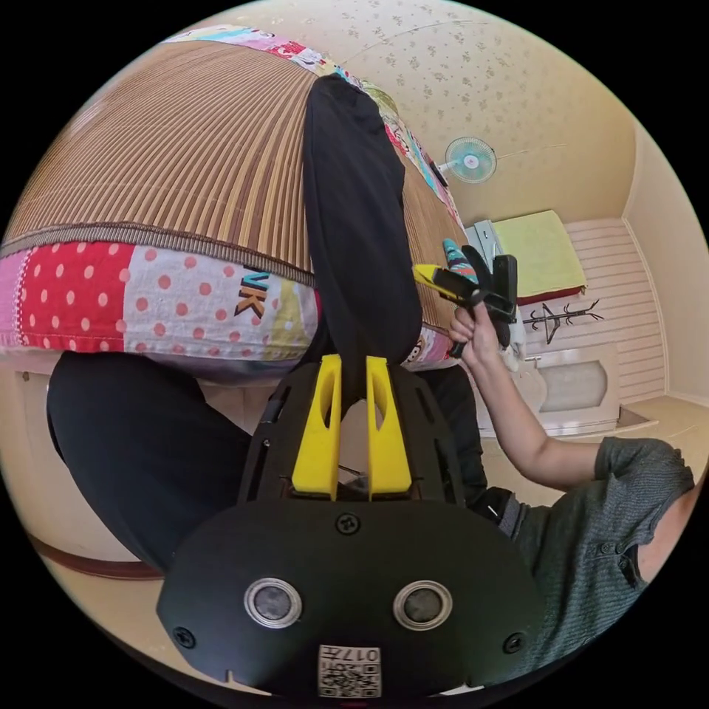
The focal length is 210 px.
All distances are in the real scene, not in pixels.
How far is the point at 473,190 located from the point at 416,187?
1714 millimetres

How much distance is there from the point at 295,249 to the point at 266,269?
0.146ft

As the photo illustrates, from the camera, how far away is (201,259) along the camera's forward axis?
119 mm

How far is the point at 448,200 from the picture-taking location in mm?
1168

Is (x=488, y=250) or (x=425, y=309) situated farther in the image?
(x=488, y=250)

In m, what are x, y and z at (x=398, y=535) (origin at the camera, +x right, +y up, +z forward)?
(0.011, -0.046, 0.043)

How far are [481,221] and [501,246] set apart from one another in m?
0.381

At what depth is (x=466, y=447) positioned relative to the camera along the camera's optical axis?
0.506 m

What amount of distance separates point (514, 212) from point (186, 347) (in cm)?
308.7

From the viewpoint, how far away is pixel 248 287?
152 mm

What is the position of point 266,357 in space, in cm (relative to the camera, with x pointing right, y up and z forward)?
(-9.2, 0.4, 19.9)

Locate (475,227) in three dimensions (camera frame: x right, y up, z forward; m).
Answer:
(1.407, 1.610, 1.954)

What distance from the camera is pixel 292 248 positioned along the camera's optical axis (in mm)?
180

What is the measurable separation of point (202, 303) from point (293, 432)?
5.07 inches

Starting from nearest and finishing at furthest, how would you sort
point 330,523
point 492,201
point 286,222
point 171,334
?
point 330,523
point 171,334
point 286,222
point 492,201

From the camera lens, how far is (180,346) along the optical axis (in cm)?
13.0

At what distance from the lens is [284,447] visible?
71 millimetres

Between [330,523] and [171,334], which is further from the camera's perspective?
[171,334]

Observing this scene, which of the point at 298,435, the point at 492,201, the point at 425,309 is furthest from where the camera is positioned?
the point at 492,201

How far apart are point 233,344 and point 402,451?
0.533 ft

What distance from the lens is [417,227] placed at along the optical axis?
20.39 inches

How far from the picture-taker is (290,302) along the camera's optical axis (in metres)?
0.185

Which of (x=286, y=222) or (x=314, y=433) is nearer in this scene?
(x=314, y=433)
